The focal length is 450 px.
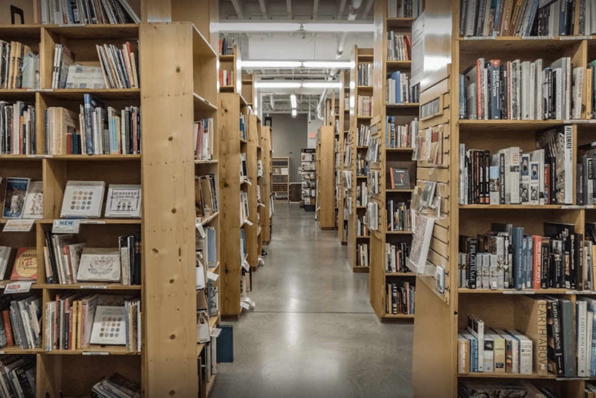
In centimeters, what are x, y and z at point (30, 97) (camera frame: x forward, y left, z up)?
(296, 175, 66)

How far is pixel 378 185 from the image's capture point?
4.86m

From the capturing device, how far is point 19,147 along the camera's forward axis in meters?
2.79

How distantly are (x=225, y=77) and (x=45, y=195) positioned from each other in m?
4.04

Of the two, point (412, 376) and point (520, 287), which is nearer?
point (520, 287)

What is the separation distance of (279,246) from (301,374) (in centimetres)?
591

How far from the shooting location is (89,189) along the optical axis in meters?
2.91

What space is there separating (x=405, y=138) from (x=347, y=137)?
4058 mm

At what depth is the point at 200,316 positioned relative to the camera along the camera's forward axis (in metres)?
3.07

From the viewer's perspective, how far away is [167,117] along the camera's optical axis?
8.82 feet

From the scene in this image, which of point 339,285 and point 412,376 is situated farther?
point 339,285

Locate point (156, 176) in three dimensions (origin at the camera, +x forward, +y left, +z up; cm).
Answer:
(270, 85, 13)

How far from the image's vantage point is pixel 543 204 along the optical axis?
250 centimetres

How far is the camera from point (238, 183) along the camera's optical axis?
4.66 meters

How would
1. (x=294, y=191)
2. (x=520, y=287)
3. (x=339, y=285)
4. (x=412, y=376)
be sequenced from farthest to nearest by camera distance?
(x=294, y=191), (x=339, y=285), (x=412, y=376), (x=520, y=287)

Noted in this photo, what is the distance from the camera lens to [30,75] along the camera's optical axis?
2.82 meters

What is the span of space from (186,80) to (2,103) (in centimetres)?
118

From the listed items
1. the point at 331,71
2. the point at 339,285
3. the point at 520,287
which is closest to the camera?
the point at 520,287

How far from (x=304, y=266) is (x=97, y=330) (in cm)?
495

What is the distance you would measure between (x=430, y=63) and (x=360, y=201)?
4.33m

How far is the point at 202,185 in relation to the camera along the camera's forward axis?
10.8 ft

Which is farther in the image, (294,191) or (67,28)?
(294,191)

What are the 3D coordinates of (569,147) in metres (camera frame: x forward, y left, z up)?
(2.43, -1.45, 0.28)
